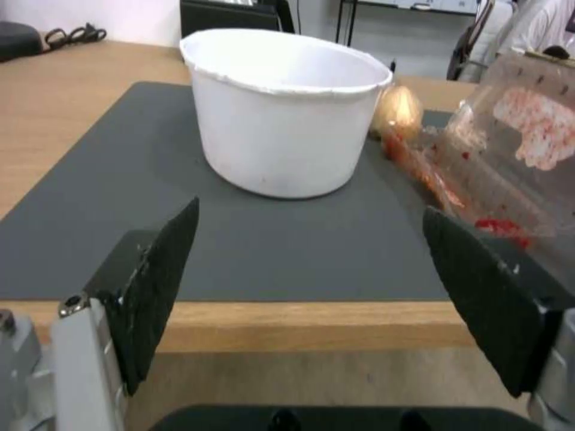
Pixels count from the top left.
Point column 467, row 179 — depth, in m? It's about 0.342 metres away.
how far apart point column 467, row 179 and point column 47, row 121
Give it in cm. The distance is about 52.8 centimetres.
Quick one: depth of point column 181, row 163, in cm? Point column 181, row 163 sits about 33.5 centimetres away.
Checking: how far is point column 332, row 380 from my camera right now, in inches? The camera is 40.9 inches from point column 332, row 380.
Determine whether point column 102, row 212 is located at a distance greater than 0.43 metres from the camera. no
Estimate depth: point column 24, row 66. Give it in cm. I'd estimate 50.7 centimetres.
